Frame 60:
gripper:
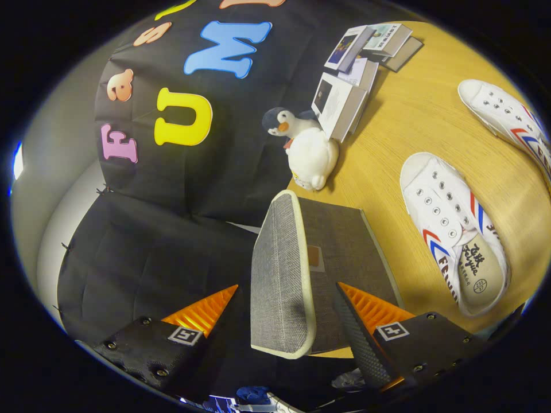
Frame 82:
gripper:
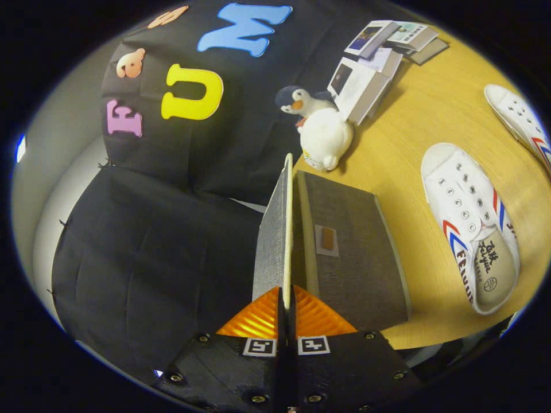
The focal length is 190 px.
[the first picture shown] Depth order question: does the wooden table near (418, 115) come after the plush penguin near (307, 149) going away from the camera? no
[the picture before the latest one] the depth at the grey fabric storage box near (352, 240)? about 25.7cm
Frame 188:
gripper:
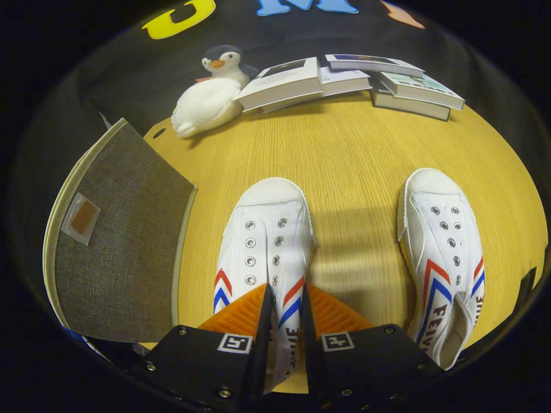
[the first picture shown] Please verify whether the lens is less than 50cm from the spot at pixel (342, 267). yes
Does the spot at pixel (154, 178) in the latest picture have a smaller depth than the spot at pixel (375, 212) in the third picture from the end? yes
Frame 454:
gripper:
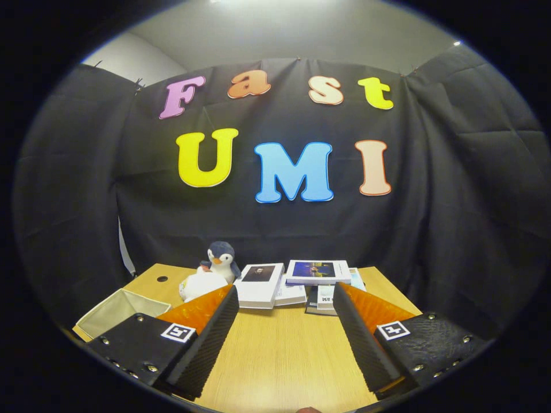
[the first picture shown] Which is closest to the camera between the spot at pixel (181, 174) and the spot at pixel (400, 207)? the spot at pixel (400, 207)
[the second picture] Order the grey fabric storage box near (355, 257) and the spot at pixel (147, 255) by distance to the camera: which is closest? the grey fabric storage box near (355, 257)
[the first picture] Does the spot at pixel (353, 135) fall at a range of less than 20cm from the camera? no
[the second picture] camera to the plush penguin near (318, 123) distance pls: about 42.7cm
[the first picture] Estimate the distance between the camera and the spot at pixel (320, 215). about 27.3cm
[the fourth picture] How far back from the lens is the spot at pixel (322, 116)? about 78.8cm
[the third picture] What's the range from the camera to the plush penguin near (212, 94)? about 30.7cm
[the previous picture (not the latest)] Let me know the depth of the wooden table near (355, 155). about 23.3cm
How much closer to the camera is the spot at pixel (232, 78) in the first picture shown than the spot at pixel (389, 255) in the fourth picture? 23.5cm
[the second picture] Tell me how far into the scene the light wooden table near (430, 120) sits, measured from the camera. about 20.8cm
